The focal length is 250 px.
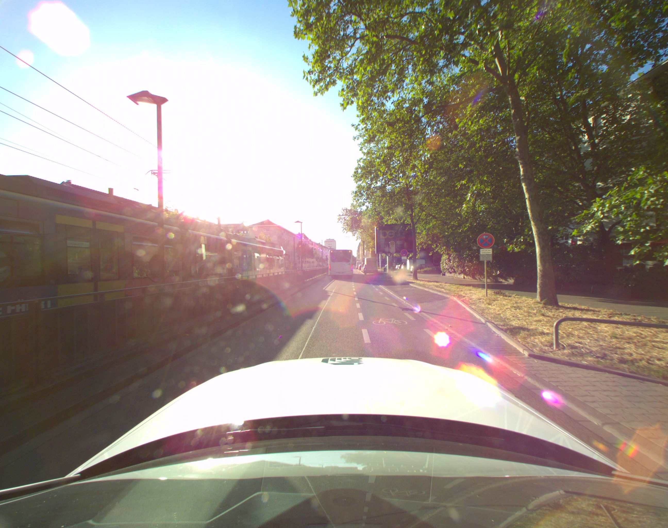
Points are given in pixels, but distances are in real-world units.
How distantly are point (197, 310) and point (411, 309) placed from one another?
626 cm

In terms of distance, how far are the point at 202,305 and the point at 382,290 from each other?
34.2ft

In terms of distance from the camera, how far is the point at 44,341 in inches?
110

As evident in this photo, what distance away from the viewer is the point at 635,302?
9.02m

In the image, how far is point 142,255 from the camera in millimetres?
7279

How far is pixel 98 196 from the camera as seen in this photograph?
21.1ft

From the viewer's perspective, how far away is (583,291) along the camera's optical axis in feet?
39.2

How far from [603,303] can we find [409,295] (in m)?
6.68

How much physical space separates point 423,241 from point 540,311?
18.8 metres

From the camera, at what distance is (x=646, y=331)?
4.83 m

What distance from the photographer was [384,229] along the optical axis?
81.2 feet

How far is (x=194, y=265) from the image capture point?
9.74 m

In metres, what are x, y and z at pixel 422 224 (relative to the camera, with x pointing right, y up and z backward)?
(8.87, 4.01, -26.51)

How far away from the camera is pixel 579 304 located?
889 centimetres

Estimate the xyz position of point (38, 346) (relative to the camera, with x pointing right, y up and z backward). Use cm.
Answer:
(-328, -91, -272)

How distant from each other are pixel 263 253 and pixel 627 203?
1693 cm

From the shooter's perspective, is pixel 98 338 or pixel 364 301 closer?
pixel 98 338

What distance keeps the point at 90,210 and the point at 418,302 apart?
1006cm

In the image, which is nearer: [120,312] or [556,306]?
[120,312]

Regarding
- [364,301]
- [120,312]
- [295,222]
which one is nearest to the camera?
[120,312]

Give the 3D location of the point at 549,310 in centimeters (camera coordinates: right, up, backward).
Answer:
(580, -131, -687)

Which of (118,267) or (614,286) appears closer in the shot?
(118,267)

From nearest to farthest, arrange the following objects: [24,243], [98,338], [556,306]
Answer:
[98,338] → [24,243] → [556,306]
